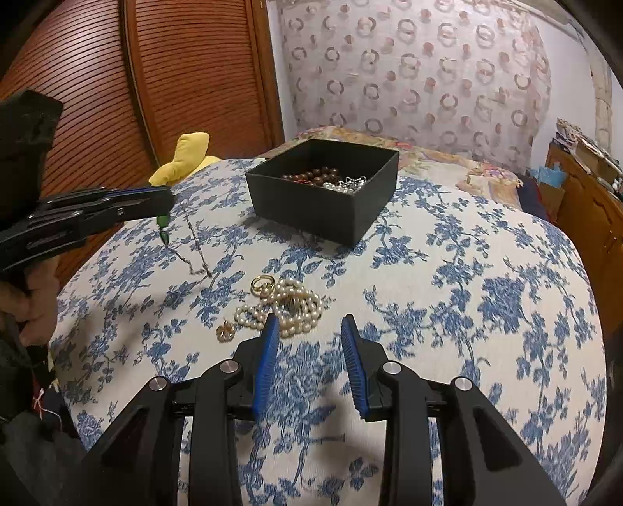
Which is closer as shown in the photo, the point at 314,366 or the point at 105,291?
the point at 314,366

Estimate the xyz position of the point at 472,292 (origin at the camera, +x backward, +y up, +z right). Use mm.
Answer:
(-168, -25, 136)

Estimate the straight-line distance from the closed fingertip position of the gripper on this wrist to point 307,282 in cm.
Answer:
7.1

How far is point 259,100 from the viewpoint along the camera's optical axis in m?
1.096

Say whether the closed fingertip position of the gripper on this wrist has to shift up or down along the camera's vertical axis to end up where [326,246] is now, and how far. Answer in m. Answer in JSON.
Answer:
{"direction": "up", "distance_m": 0.051}

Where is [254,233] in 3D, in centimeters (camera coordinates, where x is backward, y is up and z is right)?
(-25.4, 3.1, -6.1)

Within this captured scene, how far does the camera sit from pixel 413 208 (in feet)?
0.850

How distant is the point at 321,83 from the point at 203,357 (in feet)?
7.429

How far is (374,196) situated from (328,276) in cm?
9.0

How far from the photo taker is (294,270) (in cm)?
20.9

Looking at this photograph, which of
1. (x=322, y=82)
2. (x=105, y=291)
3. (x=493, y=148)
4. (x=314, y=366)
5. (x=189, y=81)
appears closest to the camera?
(x=314, y=366)

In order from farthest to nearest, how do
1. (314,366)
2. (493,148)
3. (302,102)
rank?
(302,102) → (493,148) → (314,366)

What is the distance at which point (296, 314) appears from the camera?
169 millimetres

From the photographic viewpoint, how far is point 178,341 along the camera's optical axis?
0.545ft

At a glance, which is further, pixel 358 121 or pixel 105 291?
pixel 358 121

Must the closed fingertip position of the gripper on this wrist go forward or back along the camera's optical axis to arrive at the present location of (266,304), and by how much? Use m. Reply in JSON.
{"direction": "forward", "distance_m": 0.056}

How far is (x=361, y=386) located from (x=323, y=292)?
120 millimetres

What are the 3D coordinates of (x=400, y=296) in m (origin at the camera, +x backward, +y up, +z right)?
(-0.177, -0.026, 0.070)

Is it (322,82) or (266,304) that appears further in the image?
(322,82)

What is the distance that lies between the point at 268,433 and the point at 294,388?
0.113ft

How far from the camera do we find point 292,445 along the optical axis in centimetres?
11.0

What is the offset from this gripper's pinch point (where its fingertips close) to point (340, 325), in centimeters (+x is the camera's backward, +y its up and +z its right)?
(-3.7, -0.8, 2.0)

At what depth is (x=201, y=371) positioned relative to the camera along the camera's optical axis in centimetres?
14.7

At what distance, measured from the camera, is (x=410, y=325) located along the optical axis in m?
0.158

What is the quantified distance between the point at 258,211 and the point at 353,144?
5.73 inches

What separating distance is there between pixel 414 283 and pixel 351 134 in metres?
1.355

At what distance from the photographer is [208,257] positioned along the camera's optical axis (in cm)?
23.4
